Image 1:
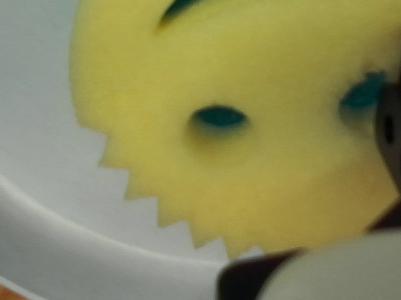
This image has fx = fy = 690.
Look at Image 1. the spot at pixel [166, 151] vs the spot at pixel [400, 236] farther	The spot at pixel [166, 151].
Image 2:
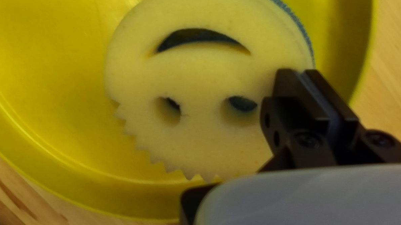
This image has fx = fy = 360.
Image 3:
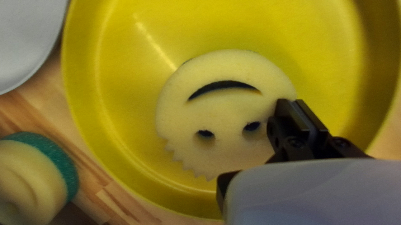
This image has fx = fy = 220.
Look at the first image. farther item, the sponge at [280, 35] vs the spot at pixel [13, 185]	The spot at pixel [13, 185].
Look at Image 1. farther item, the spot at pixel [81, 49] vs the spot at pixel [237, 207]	The spot at pixel [237, 207].
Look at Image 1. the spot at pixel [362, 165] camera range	17.0cm.
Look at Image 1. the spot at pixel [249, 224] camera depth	18.2cm.
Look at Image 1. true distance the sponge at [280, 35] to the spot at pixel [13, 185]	11.1cm.
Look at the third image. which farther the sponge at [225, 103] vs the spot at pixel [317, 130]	The sponge at [225, 103].
